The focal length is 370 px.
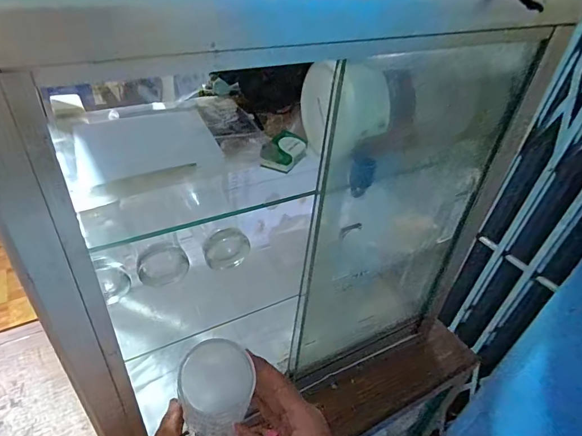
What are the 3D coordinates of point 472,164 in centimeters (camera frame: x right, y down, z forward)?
(20.3, -6.0, 43.6)

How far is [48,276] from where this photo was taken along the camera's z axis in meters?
0.218

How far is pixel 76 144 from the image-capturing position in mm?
347

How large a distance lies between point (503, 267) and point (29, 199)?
1.026m

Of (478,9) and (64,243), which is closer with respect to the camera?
(64,243)

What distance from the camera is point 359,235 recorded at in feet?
1.830

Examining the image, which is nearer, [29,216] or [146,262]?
[29,216]

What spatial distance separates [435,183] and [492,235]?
2.029 feet

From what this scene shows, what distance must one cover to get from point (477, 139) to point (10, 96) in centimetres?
42.4

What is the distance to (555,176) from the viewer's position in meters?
0.804

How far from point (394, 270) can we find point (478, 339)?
0.672 metres

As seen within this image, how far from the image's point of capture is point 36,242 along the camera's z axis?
203 mm

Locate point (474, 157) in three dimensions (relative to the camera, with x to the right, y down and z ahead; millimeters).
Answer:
(203, -67, 433)

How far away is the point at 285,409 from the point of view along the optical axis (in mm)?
370

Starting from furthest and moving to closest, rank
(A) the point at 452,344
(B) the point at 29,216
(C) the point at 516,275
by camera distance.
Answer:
(C) the point at 516,275, (A) the point at 452,344, (B) the point at 29,216

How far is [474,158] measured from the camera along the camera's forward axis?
43.3cm

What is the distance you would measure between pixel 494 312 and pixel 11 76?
111.8 centimetres

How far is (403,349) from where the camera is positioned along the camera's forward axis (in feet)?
2.014

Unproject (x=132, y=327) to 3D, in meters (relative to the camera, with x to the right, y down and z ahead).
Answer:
(-0.239, 0.165, 0.534)

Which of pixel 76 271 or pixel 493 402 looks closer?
pixel 76 271

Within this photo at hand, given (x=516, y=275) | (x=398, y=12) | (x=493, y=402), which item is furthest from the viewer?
(x=516, y=275)

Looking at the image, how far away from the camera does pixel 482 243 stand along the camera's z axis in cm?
99.1

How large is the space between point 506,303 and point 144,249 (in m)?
0.923
